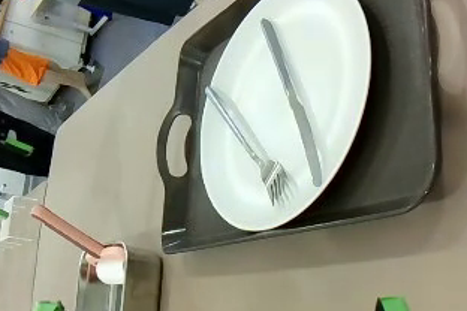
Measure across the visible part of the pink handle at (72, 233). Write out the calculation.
Real span ≈ 10.8 cm
Endpoints: (33, 208), (100, 252)
Span in pixels = √((100 − 33)² + (252 − 208)²) = 80 px
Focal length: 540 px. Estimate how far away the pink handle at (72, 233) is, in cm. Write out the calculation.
Depth = focal length × real span / span in pixels = 540 × 10.8 / 80 = 72.9 cm
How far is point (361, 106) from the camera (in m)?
0.416
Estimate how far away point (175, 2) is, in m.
2.556
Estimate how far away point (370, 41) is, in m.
0.425
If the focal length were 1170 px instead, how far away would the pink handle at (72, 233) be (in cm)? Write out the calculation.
Depth = focal length × real span / span in pixels = 1170 × 10.8 / 80 = 157.9 cm
